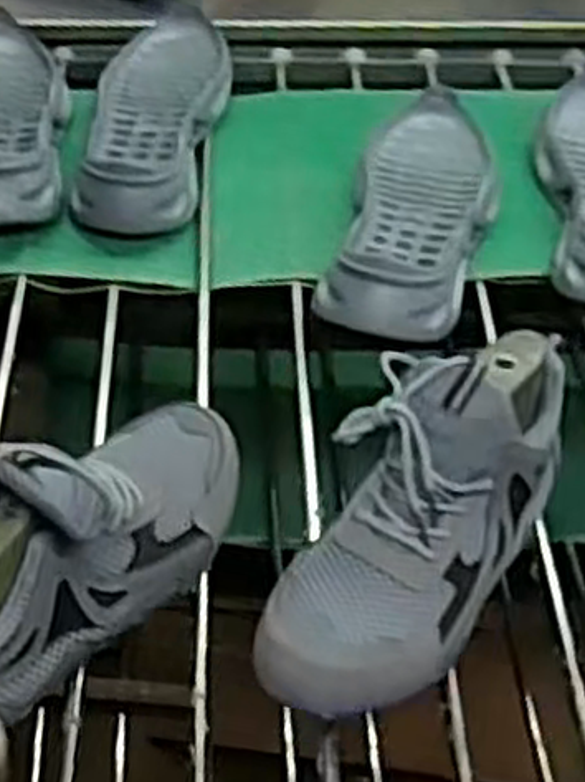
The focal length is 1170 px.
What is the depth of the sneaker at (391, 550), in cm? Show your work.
Edges: (503, 336), (348, 716)
True size across the line of sight ~ 22.6 cm
Apparent size = sqrt((503 - 348)**2 + (716 - 336)**2) = 410 px
Distance = focal length * true size / apparent size = 1170 * 22.6 / 410 = 64.5 cm
